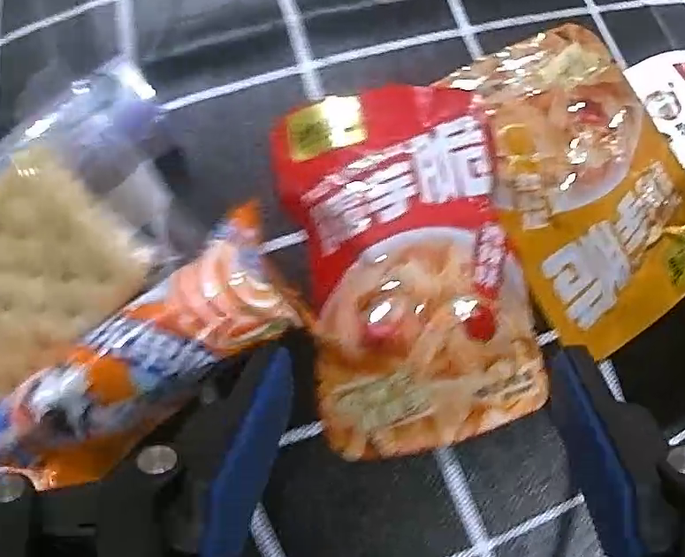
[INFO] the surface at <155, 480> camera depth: 8cm
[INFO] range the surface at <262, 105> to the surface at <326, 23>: 3cm
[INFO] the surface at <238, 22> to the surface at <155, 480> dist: 13cm
